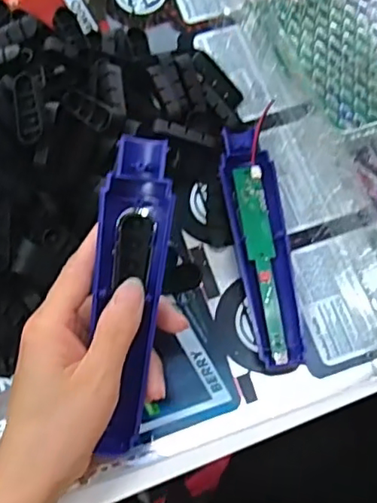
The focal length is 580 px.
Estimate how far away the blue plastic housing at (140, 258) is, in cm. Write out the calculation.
Endpoints: (142, 139), (114, 457)
Real size ≈ 18.0 cm
Apparent size = sqrt((142 - 114)^2 + (457 - 139)^2) = 319 px
Depth = focal length * real size / apparent size = 580 * 18.0 / 319 = 32.7 cm
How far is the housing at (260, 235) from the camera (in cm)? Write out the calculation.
Endpoints: (245, 129), (276, 372)
Real size ≈ 17.0 cm
Apparent size = sqrt((276 - 245)^2 + (372 - 129)^2) = 245 px
Depth = focal length * real size / apparent size = 580 * 17.0 / 245 = 40.2 cm
